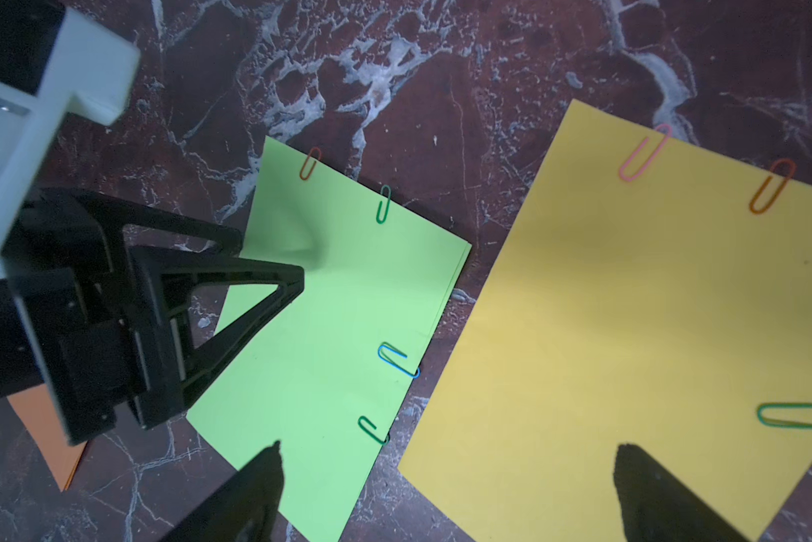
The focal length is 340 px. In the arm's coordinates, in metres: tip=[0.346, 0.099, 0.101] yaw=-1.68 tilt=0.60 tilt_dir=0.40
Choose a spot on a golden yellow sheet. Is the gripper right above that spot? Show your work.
Golden yellow sheet: at (664, 309)
Where the gripper would land: (501, 382)
Gap right in the picture ≈ 0.074 m
Gap up in the picture ≈ 0.037 m
Picture right, in the arm's axes = (cos(yaw), sin(yaw)) = (cos(-1.68), sin(-1.68)) = (-0.109, -0.994)
Picture up, in the arm's axes = (-sin(yaw), cos(yaw)) = (0.994, -0.109)
Move = gap right × picture right + gap up × picture up = 0.074 × (-0.109, -0.994) + 0.037 × (0.994, -0.109) = (0.029, -0.078) m
Goal = tip + move = (0.346, 0.099) + (0.029, -0.078) = (0.375, 0.021) m
Length of the move = √(0.029² + (-0.078)²) = 0.083 m
Lined up (within 0.02 m)? 0.083 ≥ 0.02, so no
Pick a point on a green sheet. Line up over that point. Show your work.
Green sheet: at (307, 378)
Where the gripper would land: (501, 382)
Gap right in the picture ≈ -0.129 m
Gap up in the picture ≈ -0.009 m
Picture right, in the arm's axes = (cos(yaw), sin(yaw)) = (cos(-1.68), sin(-1.68)) = (-0.109, -0.994)
Picture up, in the arm's axes = (-sin(yaw), cos(yaw)) = (0.994, -0.109)
Move = gap right × picture right + gap up × picture up = -0.129 × (-0.109, -0.994) + (-0.009) × (0.994, -0.109) = (0.005, 0.129) m
Goal = tip + move = (0.346, 0.099) + (0.005, 0.129) = (0.351, 0.228) m
Length of the move = √(0.005² + 0.129²) = 0.129 m
Lined up before moving (within 0.02 m)? 0.129 ≥ 0.02, so no
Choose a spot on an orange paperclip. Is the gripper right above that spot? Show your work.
Orange paperclip: at (313, 147)
Where the gripper would land: (501, 382)
Gap right in the picture ≈ -0.121 m
Gap up in the picture ≈ 0.132 m
Picture right, in the arm's axes = (cos(yaw), sin(yaw)) = (cos(-1.68), sin(-1.68)) = (-0.109, -0.994)
Picture up, in the arm's axes = (-sin(yaw), cos(yaw)) = (0.994, -0.109)
Move = gap right × picture right + gap up × picture up = -0.121 × (-0.109, -0.994) + 0.132 × (0.994, -0.109) = (0.144, 0.106) m
Goal = tip + move = (0.346, 0.099) + (0.144, 0.106) = (0.490, 0.205) m
Length of the move = √(0.144² + 0.106²) = 0.179 m
Lined up (within 0.02 m)? 0.179 ≥ 0.02, so no
